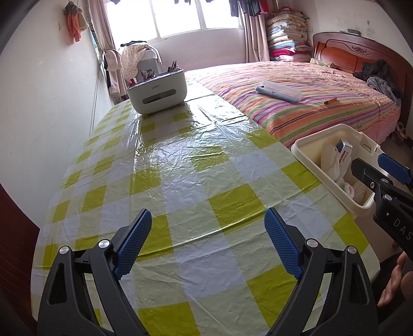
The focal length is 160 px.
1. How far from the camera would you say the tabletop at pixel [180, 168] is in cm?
Depth: 25.5 cm.
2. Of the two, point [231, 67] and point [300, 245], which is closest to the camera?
Closer: point [300, 245]
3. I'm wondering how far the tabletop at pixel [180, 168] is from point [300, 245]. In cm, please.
About 21.4 cm.
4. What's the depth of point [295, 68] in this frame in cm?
Somewhere near 98.2 cm.
